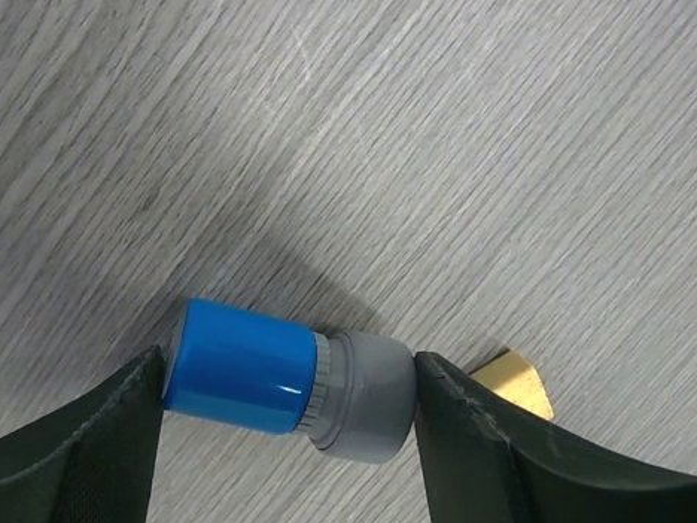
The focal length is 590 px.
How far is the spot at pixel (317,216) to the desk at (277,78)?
~3.5 centimetres
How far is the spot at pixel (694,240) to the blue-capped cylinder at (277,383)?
~14.3 centimetres
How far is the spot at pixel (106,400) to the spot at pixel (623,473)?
~8.4 centimetres
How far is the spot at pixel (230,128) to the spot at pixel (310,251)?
~3.7 centimetres
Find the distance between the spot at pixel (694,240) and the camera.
~19.0 centimetres
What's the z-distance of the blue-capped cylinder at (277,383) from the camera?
~12.7 centimetres
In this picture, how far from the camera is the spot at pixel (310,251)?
~15.2 centimetres
